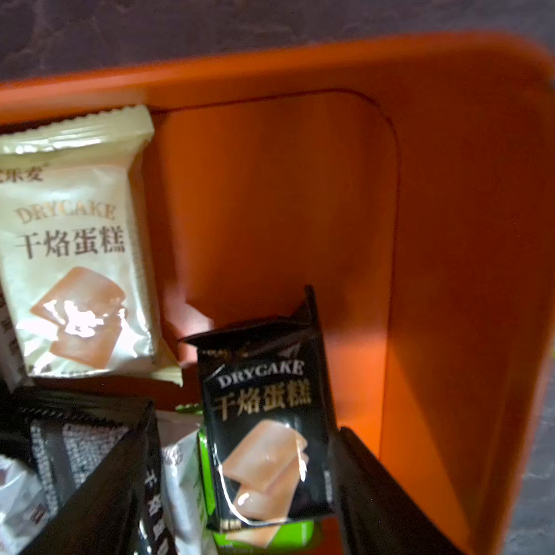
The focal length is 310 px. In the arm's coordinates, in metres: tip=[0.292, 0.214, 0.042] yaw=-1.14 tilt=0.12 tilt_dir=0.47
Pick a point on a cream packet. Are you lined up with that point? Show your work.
Cream packet: at (74, 240)
Spot straight below the gripper: (235, 442)
Gap right in the image: about -0.046 m
Gap up in the image: about 0.058 m
Image right, in the arm's axes = (cos(yaw), sin(yaw)) = (cos(-1.14), sin(-1.14)) = (0.418, -0.909)
Image up, in the arm's axes = (-sin(yaw), cos(yaw)) = (0.909, 0.418)
Move = gap right * image right + gap up * image up = -0.046 * (0.418, -0.909) + 0.058 * (0.909, 0.418) = (0.033, 0.066) m
Goal = tip + move = (0.292, 0.214) + (0.033, 0.066) = (0.325, 0.280) m
Length of the move = sqrt(0.033^2 + 0.066^2) = 0.074 m
Lined up (within 0.02 m)? 0.074 >= 0.02, so no
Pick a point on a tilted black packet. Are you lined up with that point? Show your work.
Tilted black packet: at (267, 417)
Spot straight below the gripper: (235, 442)
Gap right in the image: about 0.010 m
Gap up in the image: about 0.007 m
Image right, in the arm's axes = (cos(yaw), sin(yaw)) = (cos(-1.14), sin(-1.14)) = (0.418, -0.909)
Image up, in the arm's axes = (-sin(yaw), cos(yaw)) = (0.909, 0.418)
Move = gap right * image right + gap up * image up = 0.010 * (0.418, -0.909) + 0.007 * (0.909, 0.418) = (0.011, -0.006) m
Goal = tip + move = (0.292, 0.214) + (0.011, -0.006) = (0.303, 0.208) m
Length of the move = sqrt(0.011^2 + (-0.006)^2) = 0.013 m
Lined up (within 0.02 m)? 0.013 < 0.02, so yes
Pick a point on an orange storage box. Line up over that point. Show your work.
Orange storage box: at (467, 240)
Spot straight below the gripper: (235, 442)
Gap right in the image: about 0.051 m
Gap up in the image: about 0.063 m
Image right, in the arm's axes = (cos(yaw), sin(yaw)) = (cos(-1.14), sin(-1.14)) = (0.418, -0.909)
Image up, in the arm's axes = (-sin(yaw), cos(yaw)) = (0.909, 0.418)
Move = gap right * image right + gap up * image up = 0.051 * (0.418, -0.909) + 0.063 * (0.909, 0.418) = (0.079, -0.020) m
Goal = tip + move = (0.292, 0.214) + (0.079, -0.020) = (0.371, 0.194) m
Length of the move = sqrt(0.079^2 + (-0.020)^2) = 0.081 m
Already lined up (within 0.02 m)? 0.081 >= 0.02, so no
